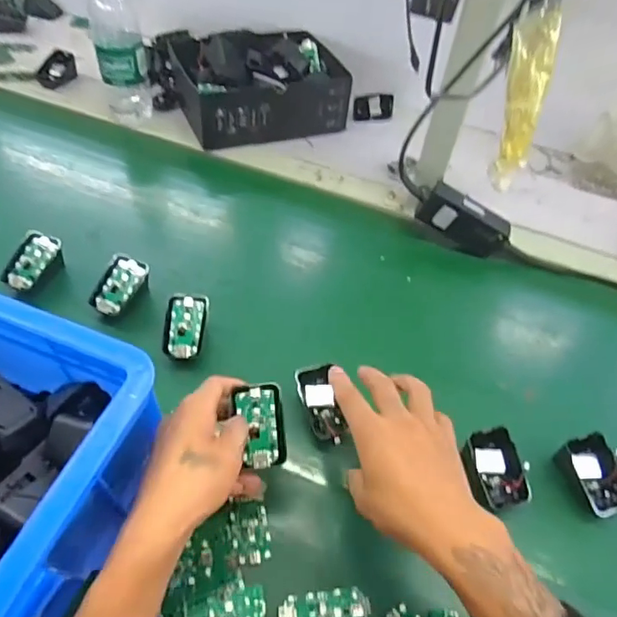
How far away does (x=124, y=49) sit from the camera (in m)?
0.732

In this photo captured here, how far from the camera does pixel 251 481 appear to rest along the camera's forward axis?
0.412 meters

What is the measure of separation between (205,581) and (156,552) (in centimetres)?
10.9

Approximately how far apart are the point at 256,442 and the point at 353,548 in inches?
5.00

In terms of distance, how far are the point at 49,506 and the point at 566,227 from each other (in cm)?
74.0

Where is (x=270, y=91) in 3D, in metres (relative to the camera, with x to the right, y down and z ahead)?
(-0.055, -0.316, 0.752)

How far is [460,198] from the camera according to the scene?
25.34 inches

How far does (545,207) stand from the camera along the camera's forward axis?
782 millimetres

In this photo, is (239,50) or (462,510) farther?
(239,50)

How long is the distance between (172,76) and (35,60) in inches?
11.15

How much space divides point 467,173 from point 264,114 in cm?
32.3

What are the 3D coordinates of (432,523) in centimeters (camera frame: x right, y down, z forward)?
(7.9, 13.8, 32.9)

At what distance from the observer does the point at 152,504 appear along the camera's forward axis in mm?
324

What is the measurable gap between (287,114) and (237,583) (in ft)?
2.091

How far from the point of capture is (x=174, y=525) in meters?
0.322

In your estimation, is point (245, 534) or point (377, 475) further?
point (245, 534)

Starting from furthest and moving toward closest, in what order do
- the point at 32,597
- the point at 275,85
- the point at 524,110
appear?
the point at 275,85 > the point at 32,597 > the point at 524,110

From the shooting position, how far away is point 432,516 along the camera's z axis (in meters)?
0.332

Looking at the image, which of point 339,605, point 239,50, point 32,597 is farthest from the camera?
point 239,50

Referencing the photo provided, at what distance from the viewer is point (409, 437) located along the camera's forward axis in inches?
14.47

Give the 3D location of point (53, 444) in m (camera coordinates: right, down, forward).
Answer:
(-0.187, 0.100, 0.377)

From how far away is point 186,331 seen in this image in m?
0.545

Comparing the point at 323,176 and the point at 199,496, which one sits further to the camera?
the point at 323,176
